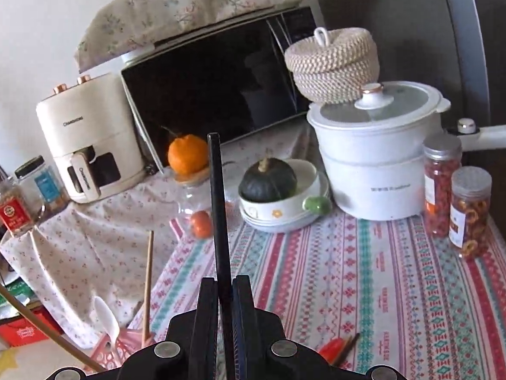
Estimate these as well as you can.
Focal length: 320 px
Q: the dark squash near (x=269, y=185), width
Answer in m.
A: Approx. 0.102 m.
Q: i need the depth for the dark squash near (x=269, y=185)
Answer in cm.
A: Approx. 55.1 cm.
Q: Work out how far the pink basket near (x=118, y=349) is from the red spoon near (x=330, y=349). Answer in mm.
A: Approx. 265 mm.
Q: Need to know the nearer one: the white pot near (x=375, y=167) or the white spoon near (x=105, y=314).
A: The white spoon.
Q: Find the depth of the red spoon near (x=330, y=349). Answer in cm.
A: Approx. 33.5 cm.
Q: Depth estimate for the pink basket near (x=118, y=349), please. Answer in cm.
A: Approx. 36.1 cm.
